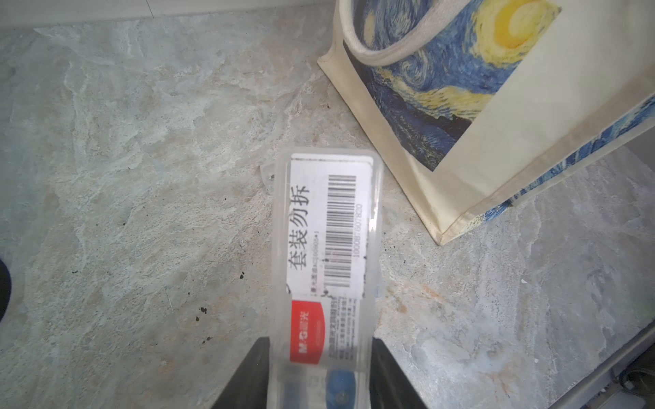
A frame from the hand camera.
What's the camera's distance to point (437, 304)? 10.1 in.
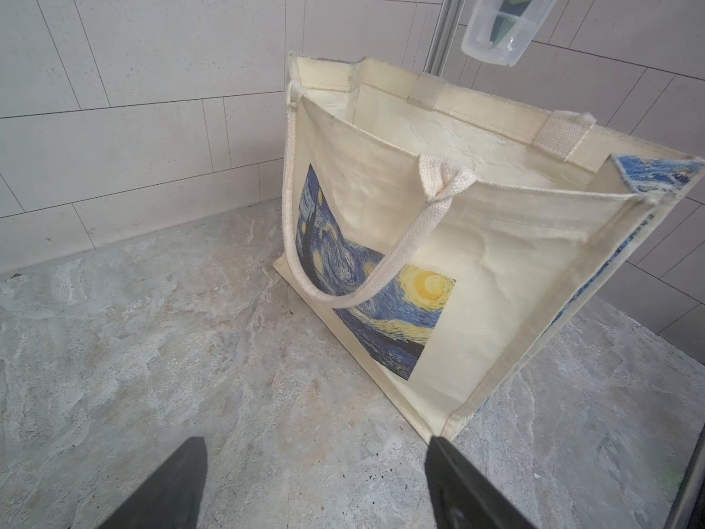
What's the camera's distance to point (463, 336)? 10.2 in.
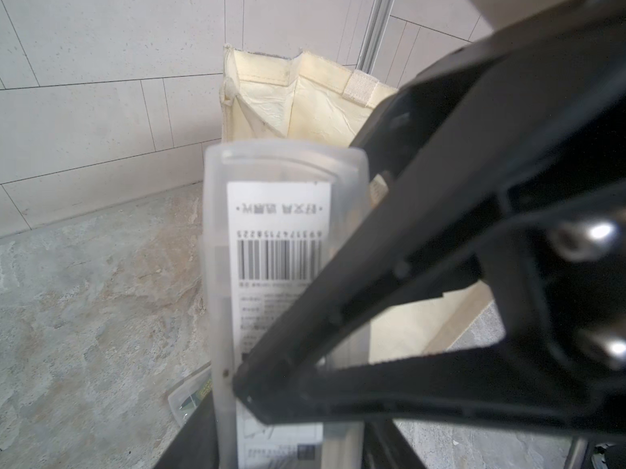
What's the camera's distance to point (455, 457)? 13.3 in.
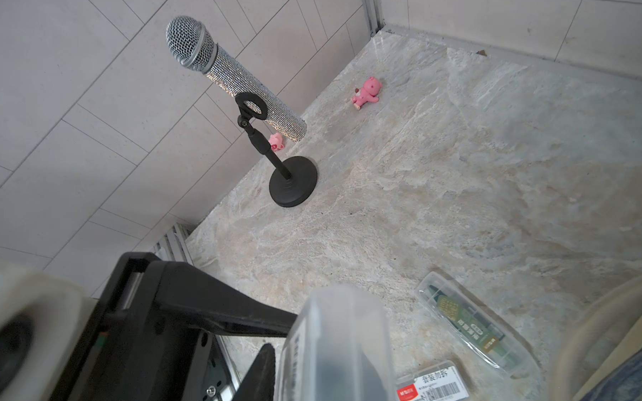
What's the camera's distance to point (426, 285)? 13.8 in.
